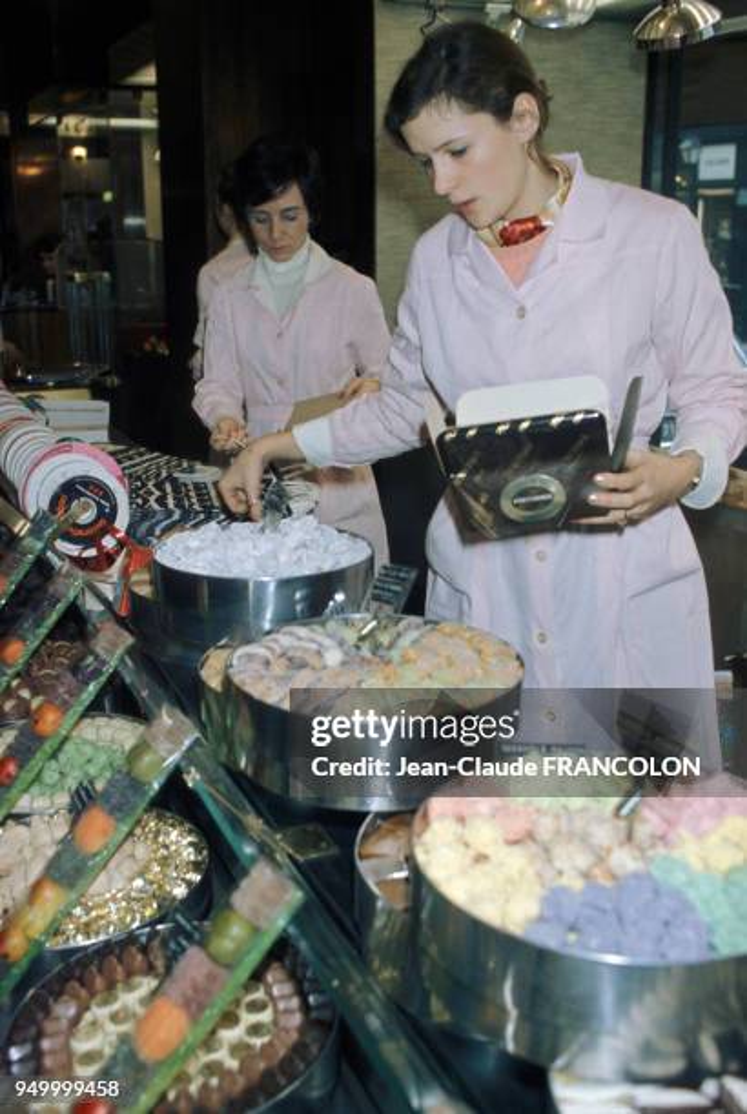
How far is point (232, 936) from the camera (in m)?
0.957
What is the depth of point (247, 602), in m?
1.874
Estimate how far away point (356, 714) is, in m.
1.353
